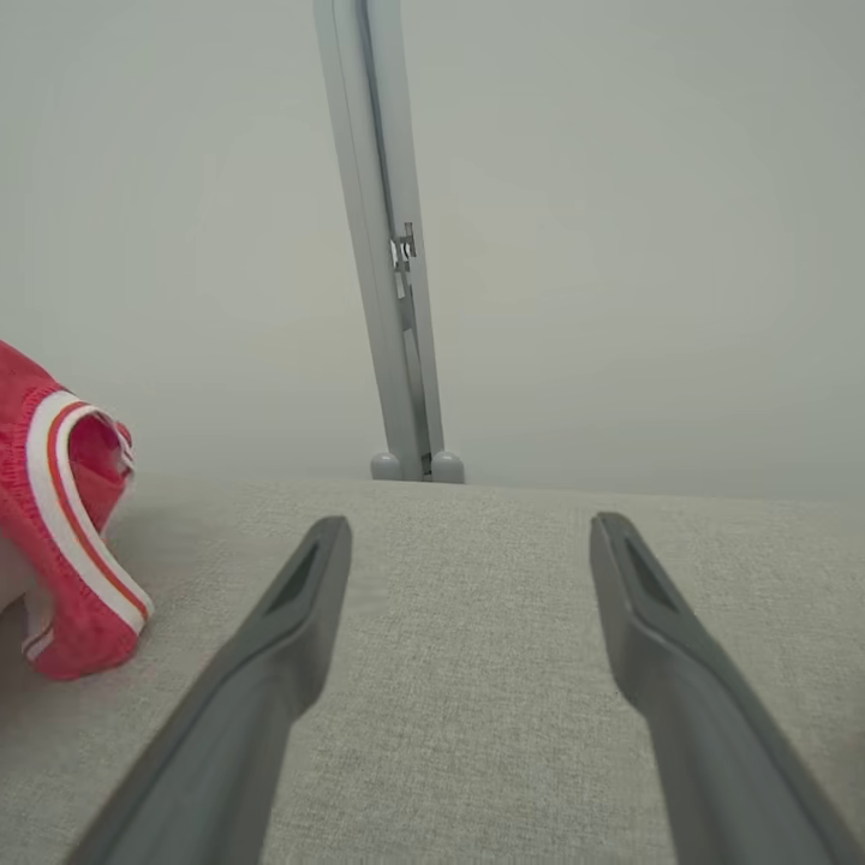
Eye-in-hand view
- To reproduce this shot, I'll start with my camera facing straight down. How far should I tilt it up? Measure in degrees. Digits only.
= 69
